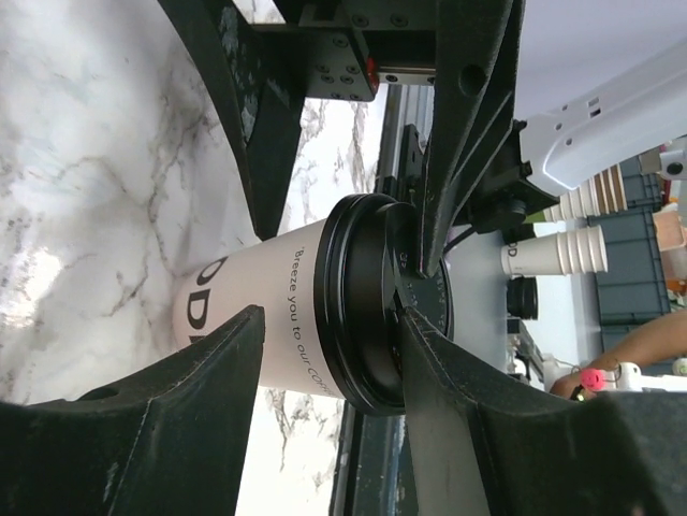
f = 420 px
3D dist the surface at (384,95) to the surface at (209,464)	44.7 centimetres
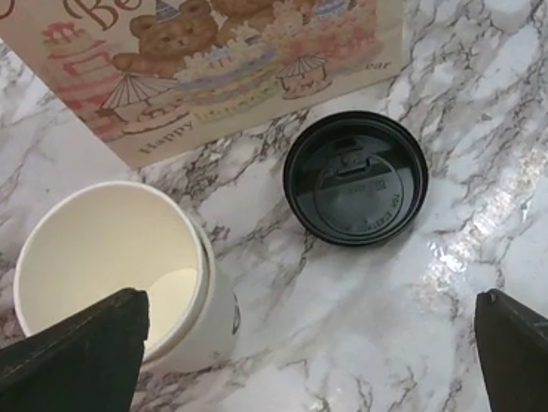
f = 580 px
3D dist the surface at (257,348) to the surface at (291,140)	14.8 centimetres
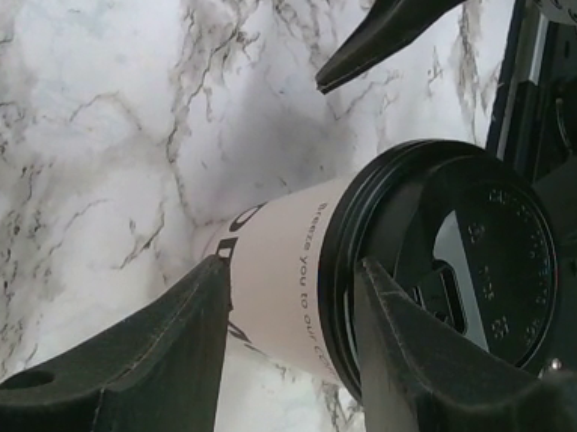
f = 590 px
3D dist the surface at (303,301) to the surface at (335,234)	2.3 centimetres
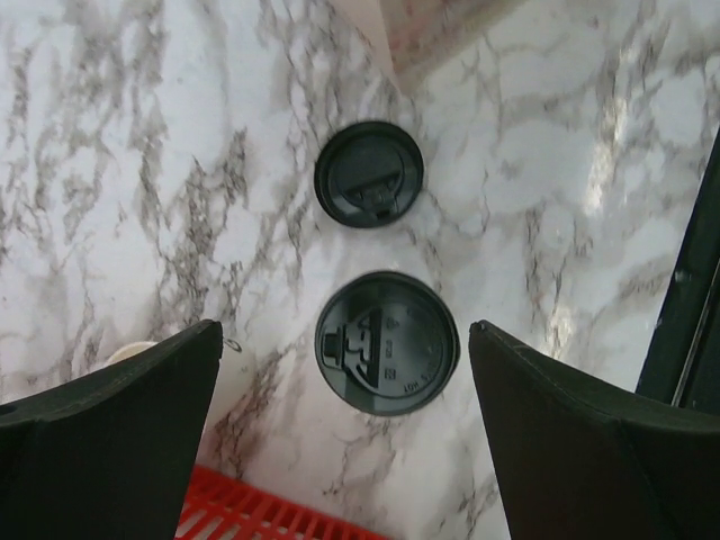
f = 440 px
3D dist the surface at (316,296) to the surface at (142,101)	25.5 centimetres
